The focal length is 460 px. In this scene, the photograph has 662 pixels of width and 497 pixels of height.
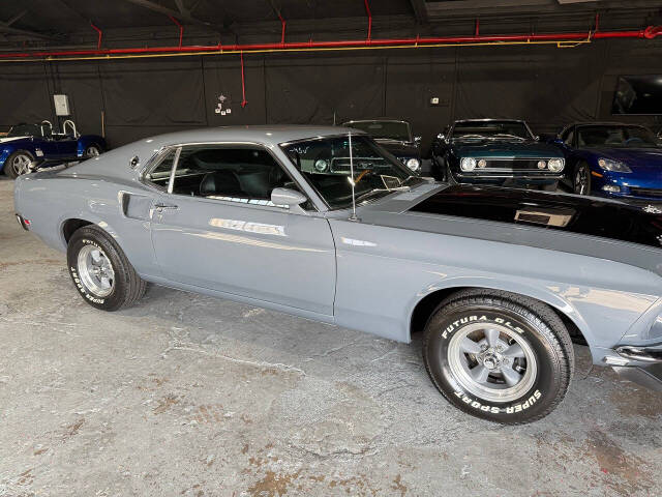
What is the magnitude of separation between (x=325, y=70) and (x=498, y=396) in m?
11.8

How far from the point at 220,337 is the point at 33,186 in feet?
6.66

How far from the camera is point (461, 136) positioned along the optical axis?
791 cm

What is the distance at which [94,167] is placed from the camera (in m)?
3.52

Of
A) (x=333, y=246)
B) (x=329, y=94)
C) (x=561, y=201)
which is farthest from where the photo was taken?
(x=329, y=94)

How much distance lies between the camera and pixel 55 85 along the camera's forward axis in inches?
604

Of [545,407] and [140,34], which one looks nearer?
[545,407]

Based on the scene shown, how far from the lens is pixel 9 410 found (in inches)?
94.9

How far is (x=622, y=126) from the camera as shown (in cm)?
745

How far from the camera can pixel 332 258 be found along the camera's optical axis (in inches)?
97.1

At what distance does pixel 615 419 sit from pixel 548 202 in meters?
1.28

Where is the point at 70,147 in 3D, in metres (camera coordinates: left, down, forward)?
(6.39, -2.48, 11.22)

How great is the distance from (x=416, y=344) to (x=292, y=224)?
1.25 meters

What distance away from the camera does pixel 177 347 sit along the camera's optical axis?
3070mm

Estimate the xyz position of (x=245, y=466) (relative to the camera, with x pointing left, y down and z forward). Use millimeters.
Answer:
(378, 964, 2023)

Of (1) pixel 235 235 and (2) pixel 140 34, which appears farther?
(2) pixel 140 34

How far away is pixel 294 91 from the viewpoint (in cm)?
1300

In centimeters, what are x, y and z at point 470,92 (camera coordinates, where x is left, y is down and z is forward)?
(-356, -398, 1168)

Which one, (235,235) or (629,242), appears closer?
(629,242)

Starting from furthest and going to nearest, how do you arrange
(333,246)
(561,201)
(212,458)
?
1. (561,201)
2. (333,246)
3. (212,458)

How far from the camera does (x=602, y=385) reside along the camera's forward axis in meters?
2.60

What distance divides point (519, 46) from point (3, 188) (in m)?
12.0

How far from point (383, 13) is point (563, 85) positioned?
4793 millimetres
